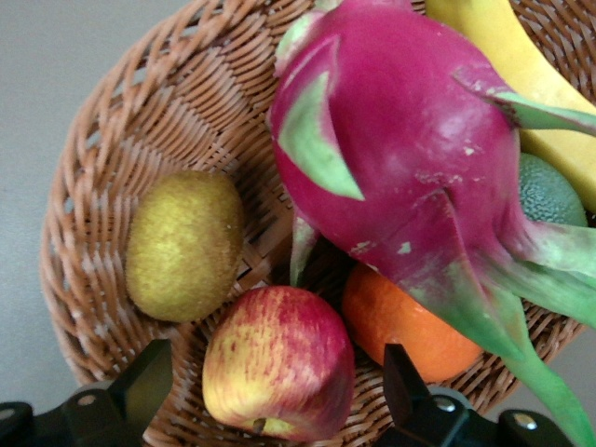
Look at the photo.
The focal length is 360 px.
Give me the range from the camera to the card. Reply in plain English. This image doesn't seem to have a card in it.
